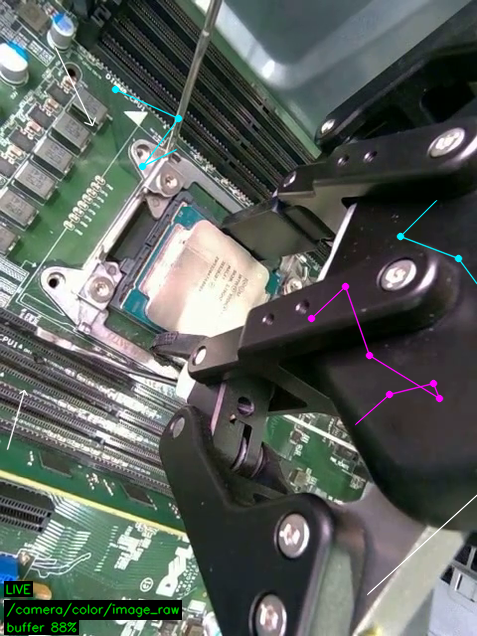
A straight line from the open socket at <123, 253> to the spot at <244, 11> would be 0.105 m long.
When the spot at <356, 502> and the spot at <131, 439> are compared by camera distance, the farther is the spot at <131, 439>.
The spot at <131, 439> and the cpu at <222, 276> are 0.069 m apart.
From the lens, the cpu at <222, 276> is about 0.154 m away.
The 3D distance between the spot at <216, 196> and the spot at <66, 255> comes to 0.063 m.
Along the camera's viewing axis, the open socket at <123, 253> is 0.141 m out.
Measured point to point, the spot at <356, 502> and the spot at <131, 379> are 0.096 m apart.
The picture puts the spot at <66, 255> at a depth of 0.131 m.
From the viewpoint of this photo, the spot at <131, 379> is 0.143 m away.
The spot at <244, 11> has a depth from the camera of 0.150 m.
